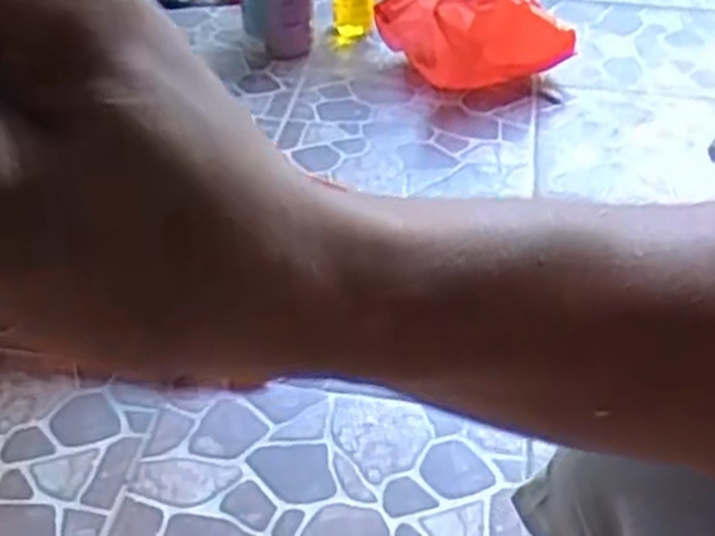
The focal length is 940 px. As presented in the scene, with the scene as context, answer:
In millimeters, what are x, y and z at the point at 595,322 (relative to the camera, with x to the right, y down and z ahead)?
(52, 12, 205)

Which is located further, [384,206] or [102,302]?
[384,206]

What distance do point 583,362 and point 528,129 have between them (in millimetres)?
966

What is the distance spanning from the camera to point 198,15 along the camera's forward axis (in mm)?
1345

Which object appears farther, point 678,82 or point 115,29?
point 678,82

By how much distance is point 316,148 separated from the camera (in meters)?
1.09

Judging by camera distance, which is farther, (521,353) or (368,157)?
(368,157)

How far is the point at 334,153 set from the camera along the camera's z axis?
1.08 meters

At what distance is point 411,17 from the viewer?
122.3cm

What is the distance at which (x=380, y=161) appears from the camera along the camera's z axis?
106.0cm

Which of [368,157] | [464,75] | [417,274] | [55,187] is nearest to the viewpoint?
[55,187]

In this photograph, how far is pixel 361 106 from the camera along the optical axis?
1.16m

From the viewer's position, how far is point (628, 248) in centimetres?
21.6

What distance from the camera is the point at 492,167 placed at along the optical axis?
1.06 m

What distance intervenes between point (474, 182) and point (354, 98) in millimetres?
217

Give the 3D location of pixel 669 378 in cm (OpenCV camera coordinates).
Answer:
(7.3, 2.6, 21.9)

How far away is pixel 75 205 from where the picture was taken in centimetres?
15.1

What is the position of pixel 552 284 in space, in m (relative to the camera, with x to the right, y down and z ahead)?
(0.042, 0.004, 0.202)

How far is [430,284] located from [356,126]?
0.95 metres

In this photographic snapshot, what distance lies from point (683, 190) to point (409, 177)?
0.32m

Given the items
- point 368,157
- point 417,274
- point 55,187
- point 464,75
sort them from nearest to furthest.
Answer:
point 55,187
point 417,274
point 368,157
point 464,75

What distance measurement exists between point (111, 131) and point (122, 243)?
1.8 centimetres

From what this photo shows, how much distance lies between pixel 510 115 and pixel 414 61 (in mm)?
168
